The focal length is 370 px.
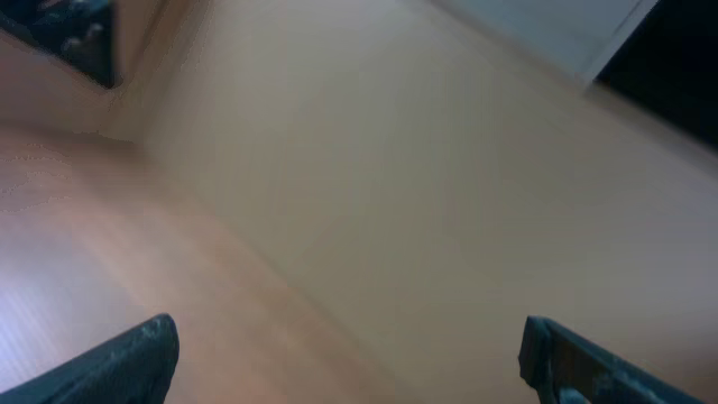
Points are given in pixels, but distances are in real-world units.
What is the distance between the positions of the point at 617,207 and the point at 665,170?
0.103 m

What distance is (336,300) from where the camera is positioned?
90.7 centimetres

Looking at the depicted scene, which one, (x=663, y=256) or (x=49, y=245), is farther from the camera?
(x=663, y=256)

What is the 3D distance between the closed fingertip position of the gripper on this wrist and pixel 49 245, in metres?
0.744

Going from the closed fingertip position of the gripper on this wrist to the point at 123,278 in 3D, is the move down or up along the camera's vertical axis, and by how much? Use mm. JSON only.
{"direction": "down", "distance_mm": 107}

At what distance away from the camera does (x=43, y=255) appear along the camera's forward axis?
1.953ft

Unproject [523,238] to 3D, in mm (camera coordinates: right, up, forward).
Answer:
(352, -79, 759)

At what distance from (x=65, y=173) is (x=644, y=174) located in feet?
3.956

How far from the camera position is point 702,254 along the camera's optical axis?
2.156 ft

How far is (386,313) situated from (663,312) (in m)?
0.543

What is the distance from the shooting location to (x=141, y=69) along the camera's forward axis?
3.328 feet

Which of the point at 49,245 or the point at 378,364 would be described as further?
the point at 378,364

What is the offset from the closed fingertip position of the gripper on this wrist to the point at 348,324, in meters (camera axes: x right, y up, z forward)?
(-0.017, -0.271, 0.802)

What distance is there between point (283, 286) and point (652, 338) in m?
0.803

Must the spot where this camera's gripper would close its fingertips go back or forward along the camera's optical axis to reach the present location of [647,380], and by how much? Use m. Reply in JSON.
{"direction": "back", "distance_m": 0.032}

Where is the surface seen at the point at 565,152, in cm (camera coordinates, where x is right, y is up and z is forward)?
(42.4, 9.8, 72.8)

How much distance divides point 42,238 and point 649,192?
110.2 centimetres

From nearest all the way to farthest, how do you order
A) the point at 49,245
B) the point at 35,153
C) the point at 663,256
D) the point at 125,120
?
the point at 49,245, the point at 663,256, the point at 35,153, the point at 125,120

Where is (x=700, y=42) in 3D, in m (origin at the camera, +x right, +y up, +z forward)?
(1.223, 0.563, 1.282)

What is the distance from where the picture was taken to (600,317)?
0.714m

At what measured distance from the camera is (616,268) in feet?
2.307

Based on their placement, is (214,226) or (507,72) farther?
(214,226)

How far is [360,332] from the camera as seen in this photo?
885 mm

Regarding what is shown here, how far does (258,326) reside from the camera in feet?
2.541

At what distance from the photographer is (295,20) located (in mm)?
931

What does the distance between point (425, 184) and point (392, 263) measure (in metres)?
0.199

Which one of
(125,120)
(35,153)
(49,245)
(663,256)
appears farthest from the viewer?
(125,120)
